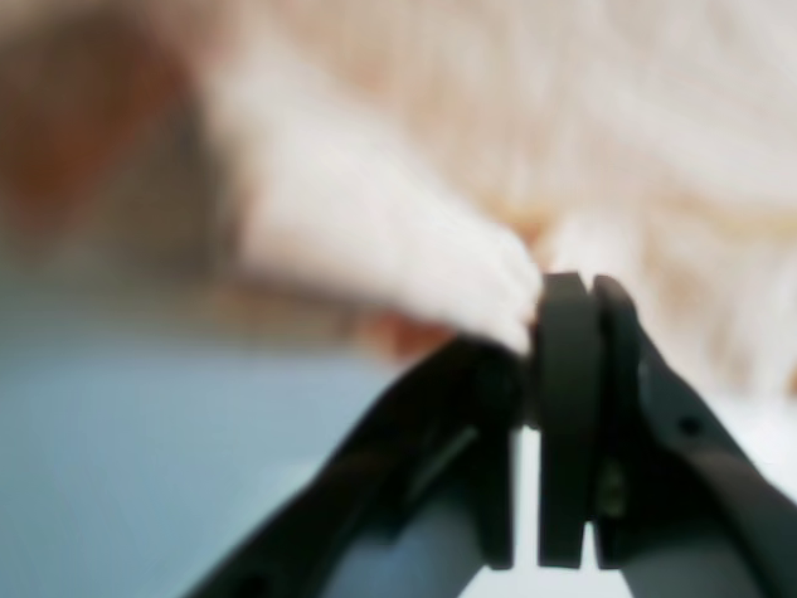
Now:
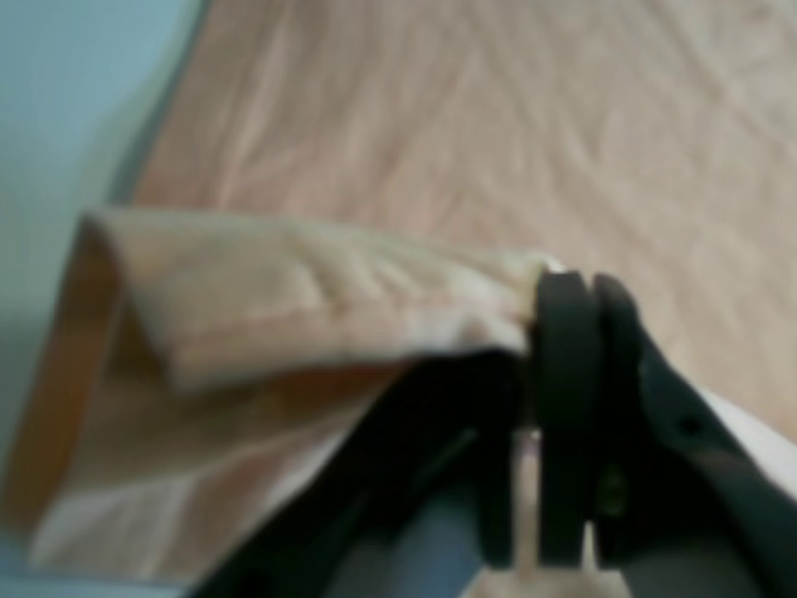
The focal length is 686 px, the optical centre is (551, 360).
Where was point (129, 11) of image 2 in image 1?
out of view
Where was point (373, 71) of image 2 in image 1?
out of view
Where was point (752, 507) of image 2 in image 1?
on the gripper
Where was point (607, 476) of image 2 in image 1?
on the gripper
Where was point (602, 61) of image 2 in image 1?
out of view
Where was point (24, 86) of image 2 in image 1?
out of view
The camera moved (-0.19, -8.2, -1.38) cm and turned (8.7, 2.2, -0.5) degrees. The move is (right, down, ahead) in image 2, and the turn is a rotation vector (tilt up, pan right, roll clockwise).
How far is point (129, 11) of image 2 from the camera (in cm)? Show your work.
Match in image 1: out of view, so can't triangulate
Depth ≈ 18.4 cm
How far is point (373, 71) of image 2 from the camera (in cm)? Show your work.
Match in image 1: out of view, so can't triangulate
Depth ≈ 20.8 cm
